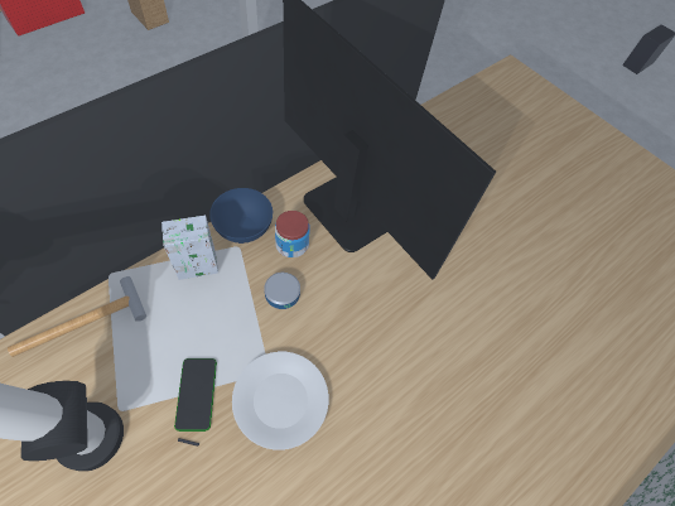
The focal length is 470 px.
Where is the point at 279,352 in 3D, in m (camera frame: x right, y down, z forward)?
(-0.128, 0.219, 1.026)

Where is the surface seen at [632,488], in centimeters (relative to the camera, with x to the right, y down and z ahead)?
(59.4, 47.6, 97.3)

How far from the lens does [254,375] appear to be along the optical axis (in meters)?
1.005

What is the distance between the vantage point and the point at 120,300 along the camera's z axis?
1.049 m

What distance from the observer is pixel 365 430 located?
98.0 centimetres

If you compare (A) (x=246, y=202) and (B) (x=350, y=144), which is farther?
(A) (x=246, y=202)

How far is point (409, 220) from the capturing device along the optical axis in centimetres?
103.1

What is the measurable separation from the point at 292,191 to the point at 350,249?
24.2cm

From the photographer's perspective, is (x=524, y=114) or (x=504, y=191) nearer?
(x=504, y=191)

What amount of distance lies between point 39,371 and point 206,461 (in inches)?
16.34

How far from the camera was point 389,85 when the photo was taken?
0.858m

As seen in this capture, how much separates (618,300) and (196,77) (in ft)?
4.082

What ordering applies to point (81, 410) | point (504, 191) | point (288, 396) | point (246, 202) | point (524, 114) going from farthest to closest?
point (524, 114)
point (504, 191)
point (246, 202)
point (288, 396)
point (81, 410)

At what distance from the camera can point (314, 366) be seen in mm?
1017

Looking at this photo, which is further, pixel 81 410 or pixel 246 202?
pixel 246 202

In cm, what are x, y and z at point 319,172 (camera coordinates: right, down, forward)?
(-5.1, -22.9, 132.4)

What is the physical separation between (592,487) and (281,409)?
2.117 ft

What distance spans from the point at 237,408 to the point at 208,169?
0.898 meters

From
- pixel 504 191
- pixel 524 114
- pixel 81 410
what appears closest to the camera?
pixel 81 410

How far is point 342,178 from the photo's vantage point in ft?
3.704

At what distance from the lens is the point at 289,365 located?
102.4 centimetres

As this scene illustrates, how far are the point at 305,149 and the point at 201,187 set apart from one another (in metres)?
0.473

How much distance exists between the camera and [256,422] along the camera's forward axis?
0.961 meters
